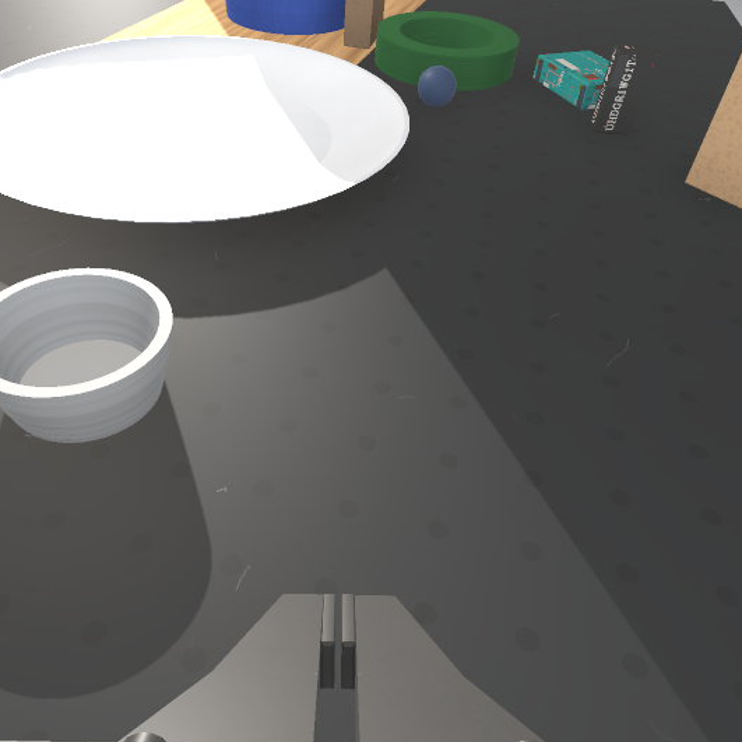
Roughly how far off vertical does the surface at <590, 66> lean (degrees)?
About 90°.
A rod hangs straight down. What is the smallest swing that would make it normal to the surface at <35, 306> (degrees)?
About 78°.
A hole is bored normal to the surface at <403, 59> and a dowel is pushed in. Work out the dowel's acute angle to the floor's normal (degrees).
About 90°.
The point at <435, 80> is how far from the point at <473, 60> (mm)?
About 52 millimetres.
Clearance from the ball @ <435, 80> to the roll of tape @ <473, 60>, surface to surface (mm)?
About 19 millimetres.
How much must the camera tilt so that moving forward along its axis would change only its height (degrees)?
About 47°.
